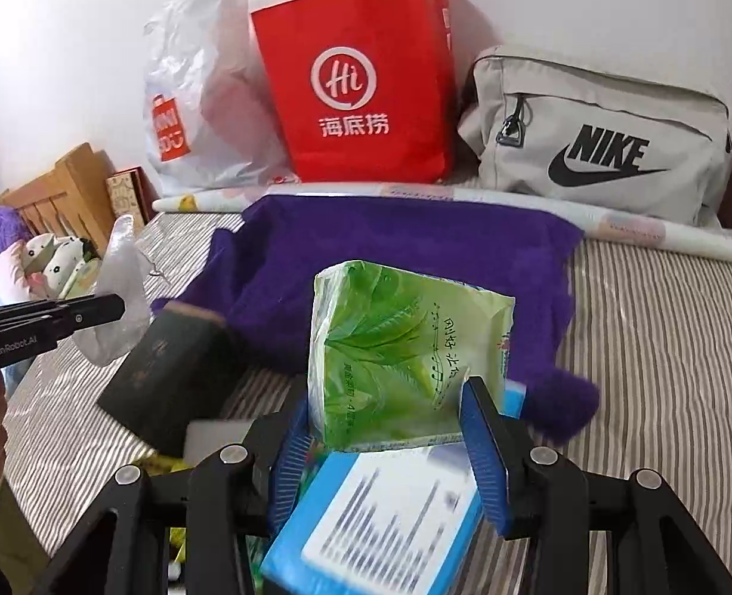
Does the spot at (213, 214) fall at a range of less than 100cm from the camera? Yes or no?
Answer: yes
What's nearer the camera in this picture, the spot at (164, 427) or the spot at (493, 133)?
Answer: spot at (164, 427)
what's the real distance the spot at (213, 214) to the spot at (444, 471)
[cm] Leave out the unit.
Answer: 50.5
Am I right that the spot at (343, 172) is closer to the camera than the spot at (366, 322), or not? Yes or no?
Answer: no
